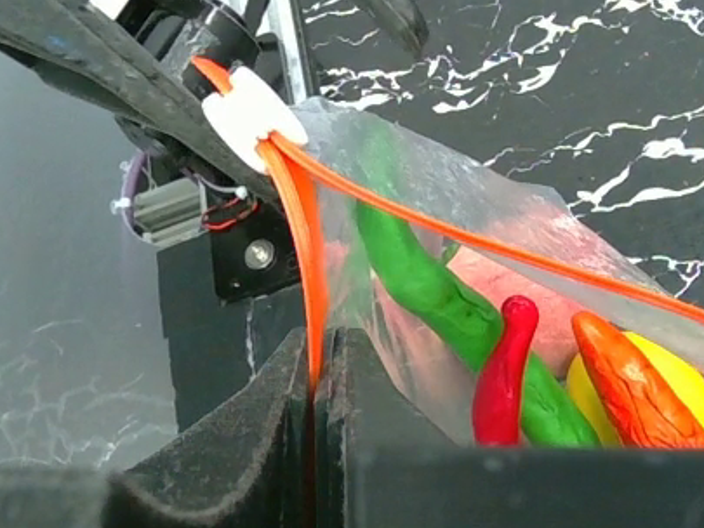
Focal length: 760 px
Question: How far is the surface at (503, 405) located from the surface at (84, 209) (m)? Roughly is fine.
Answer: Approximately 0.42 meters

Question: Which is the far one, the surface at (287, 96) or the surface at (503, 405)?
Answer: The surface at (287, 96)

Question: Distance to the surface at (84, 209) exceeds distance to the surface at (160, 82) by how much (m)? Roughly is fine.
Answer: Approximately 0.41 meters

Question: Has the surface at (13, 205) got more than 1 meter of space between it and the camera? Answer yes or no.
Answer: No

Question: At what distance from the camera does the surface at (101, 459) appear (m)? Roughly is fine.
Answer: Approximately 0.47 meters

Question: If I'm looking through this camera, how far away is the surface at (531, 146) (m)? Roughly is fine.
Answer: Approximately 0.44 meters

Question: If I drew a straight line from the surface at (287, 96) to the surface at (101, 459), how long would it be (m)? Roughly is fine.
Answer: Approximately 0.26 meters

Question: What's the as-the-crow-flies distance from the surface at (160, 82) to the surface at (13, 205) (m)? Roughly is fine.
Answer: Approximately 0.49 meters

